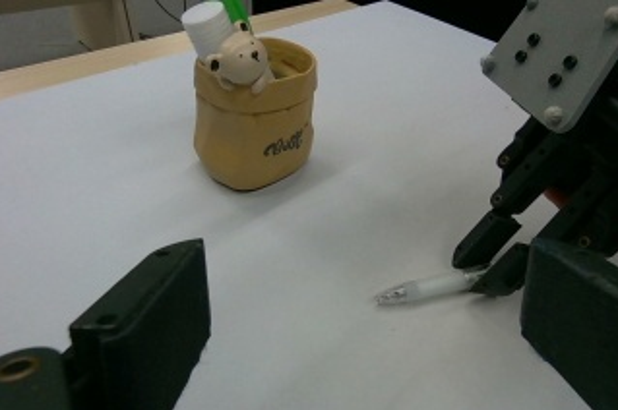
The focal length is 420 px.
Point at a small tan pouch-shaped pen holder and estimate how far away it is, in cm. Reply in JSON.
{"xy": [254, 128], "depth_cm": 25.8}
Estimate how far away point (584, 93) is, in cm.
15.3
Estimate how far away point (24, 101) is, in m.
0.341
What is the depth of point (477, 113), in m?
0.411
